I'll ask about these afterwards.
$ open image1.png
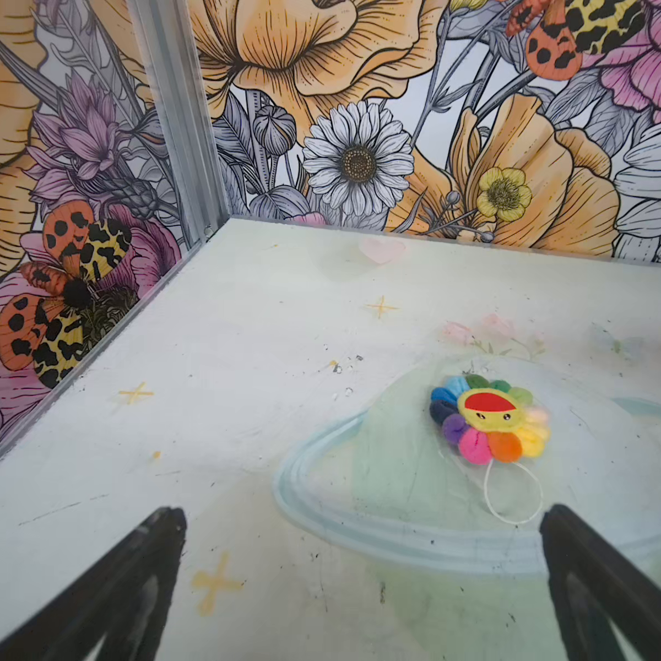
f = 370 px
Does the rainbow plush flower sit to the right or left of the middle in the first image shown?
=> right
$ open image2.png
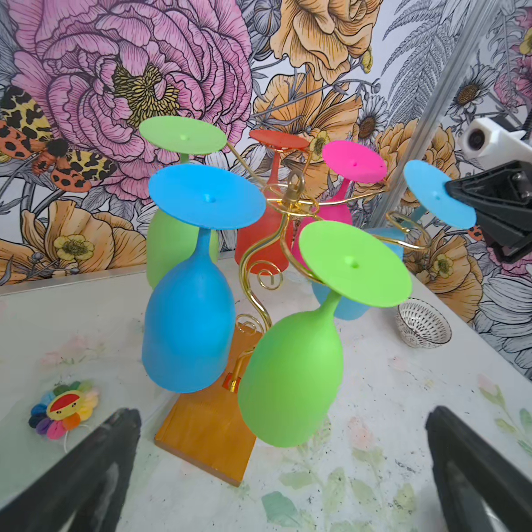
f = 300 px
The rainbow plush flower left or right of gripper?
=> left
